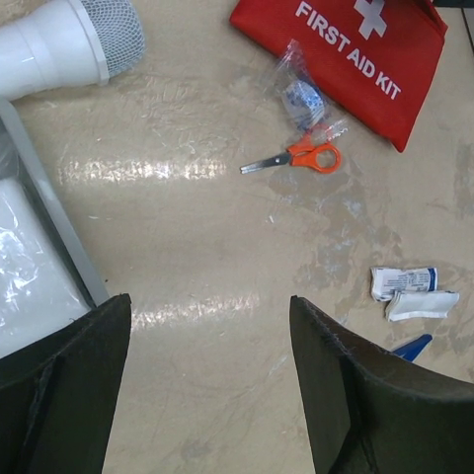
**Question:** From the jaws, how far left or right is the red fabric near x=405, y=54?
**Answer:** I'd say 6 in to the right.

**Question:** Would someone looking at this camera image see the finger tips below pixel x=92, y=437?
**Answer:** No.

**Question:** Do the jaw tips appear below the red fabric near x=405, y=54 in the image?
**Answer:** Yes.

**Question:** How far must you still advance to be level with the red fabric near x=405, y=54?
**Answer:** 10 in.

